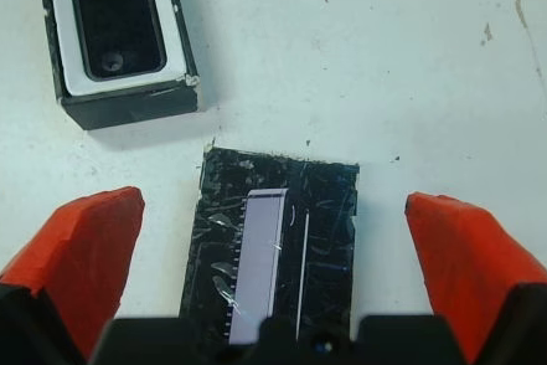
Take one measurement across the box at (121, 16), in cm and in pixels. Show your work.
Physical size ≈ 5.0 cm
Edge pixels: (47, 28), (179, 8)
Apparent size = √((179 - 47)² + (28 - 8)²) = 134 px
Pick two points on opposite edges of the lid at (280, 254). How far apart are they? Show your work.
Physical size ≈ 5.5 cm
Edge pixels: (190, 243), (354, 264)
Apparent size = √((354 - 190)² + (264 - 243)²) = 165 px
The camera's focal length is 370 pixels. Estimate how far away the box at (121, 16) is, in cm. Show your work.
Distance = focal length · physical size / apparent size = 370 · 5.0 / 134 = 13.8 cm
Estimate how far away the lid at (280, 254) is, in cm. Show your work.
Distance = focal length · physical size / apparent size = 370 · 5.5 / 165 = 12.3 cm
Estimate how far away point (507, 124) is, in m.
0.168
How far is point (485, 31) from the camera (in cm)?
17.6
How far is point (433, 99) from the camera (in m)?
0.168
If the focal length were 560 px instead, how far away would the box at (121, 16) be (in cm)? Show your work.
Distance = focal length · physical size / apparent size = 560 · 5.0 / 134 = 20.9 cm
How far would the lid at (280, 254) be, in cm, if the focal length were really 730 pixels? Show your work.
Distance = focal length · physical size / apparent size = 730 · 5.5 / 165 = 24.3 cm
